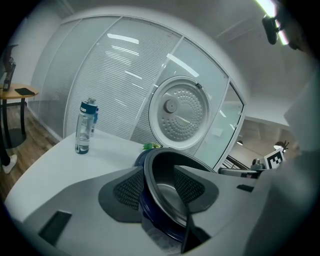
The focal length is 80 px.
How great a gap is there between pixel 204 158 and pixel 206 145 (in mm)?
389

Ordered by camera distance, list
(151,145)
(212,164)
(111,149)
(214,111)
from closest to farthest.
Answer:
(111,149) → (151,145) → (214,111) → (212,164)

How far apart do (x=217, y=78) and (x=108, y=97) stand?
65.01 inches

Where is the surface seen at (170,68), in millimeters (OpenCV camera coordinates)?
(145, -765, 804)

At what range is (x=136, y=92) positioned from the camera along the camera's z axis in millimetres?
818

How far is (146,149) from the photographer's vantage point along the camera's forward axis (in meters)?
0.517

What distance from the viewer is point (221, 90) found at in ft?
3.289

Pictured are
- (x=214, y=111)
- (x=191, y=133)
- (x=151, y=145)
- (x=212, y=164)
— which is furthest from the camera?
(x=212, y=164)

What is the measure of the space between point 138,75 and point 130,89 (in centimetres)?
19.8

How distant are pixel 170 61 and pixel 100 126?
1238 mm

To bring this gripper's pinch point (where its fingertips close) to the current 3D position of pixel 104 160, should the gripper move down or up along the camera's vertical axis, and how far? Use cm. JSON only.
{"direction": "down", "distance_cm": 10.4}

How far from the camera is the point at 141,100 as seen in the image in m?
0.853

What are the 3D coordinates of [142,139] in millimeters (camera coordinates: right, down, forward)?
(-220, 146, 980)

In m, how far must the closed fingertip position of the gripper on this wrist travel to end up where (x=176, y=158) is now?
0.110

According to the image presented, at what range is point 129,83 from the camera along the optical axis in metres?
0.772

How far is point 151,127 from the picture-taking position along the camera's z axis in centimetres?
22.2

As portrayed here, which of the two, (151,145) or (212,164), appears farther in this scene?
(212,164)

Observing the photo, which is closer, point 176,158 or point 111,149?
point 176,158

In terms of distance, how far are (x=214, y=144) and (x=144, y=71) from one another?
1970mm

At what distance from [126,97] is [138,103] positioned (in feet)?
0.545

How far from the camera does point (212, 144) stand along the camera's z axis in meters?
1.533

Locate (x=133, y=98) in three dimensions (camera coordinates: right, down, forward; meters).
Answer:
(-0.302, -0.356, 0.831)

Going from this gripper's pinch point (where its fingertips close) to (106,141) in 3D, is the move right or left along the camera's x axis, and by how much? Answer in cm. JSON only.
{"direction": "left", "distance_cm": 37.6}

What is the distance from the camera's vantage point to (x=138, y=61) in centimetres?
71.7

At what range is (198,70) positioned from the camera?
861 millimetres

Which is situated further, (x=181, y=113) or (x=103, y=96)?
(x=103, y=96)

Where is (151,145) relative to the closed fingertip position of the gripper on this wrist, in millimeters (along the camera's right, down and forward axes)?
(-72, 76, 471)
